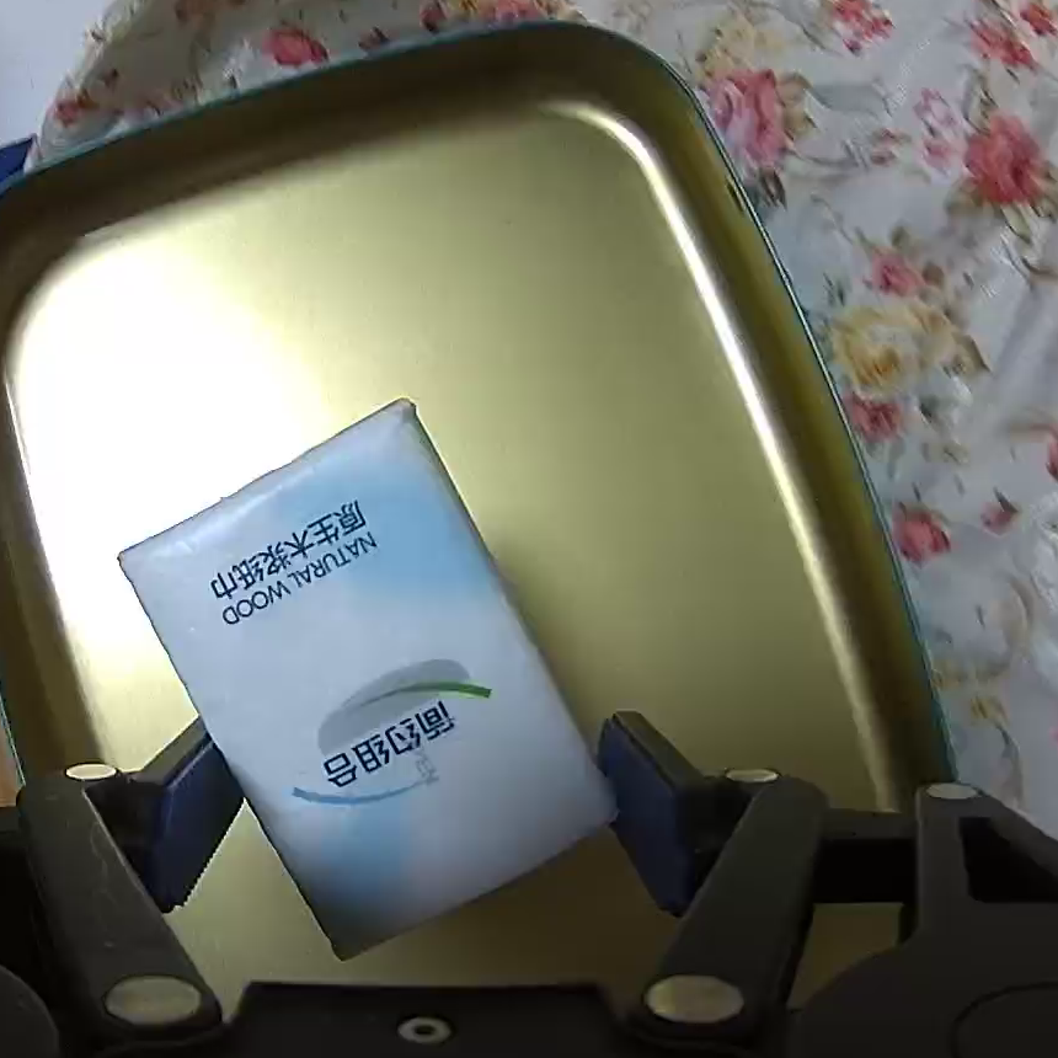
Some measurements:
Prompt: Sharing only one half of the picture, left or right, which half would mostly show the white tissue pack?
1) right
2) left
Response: 2

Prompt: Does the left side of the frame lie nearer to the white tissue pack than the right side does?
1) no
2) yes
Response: 2

